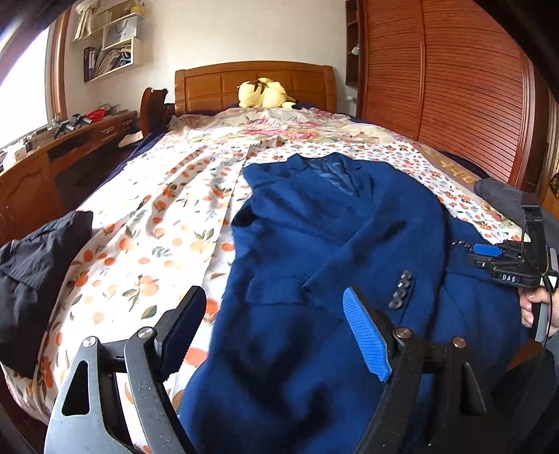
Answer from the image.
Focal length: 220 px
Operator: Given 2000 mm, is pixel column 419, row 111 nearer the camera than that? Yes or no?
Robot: yes
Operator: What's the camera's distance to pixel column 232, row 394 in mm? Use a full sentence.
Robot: Pixel column 232, row 394 is at a depth of 109 mm.
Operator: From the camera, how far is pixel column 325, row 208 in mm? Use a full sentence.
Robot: Relative to the camera, pixel column 325, row 208 sits at a depth of 354 mm.
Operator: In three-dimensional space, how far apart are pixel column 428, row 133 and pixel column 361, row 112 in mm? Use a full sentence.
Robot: In the real scene, pixel column 428, row 133 and pixel column 361, row 112 are separated by 770 mm, point to point.
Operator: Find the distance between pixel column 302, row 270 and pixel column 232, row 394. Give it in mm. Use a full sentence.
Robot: Measured in 3D, the distance from pixel column 302, row 270 to pixel column 232, row 394 is 154 mm.
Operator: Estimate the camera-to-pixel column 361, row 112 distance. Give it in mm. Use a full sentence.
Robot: Pixel column 361, row 112 is at a depth of 1480 mm.
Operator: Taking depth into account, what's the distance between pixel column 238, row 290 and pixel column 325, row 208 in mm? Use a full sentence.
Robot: The real-world distance between pixel column 238, row 290 and pixel column 325, row 208 is approximately 218 mm.
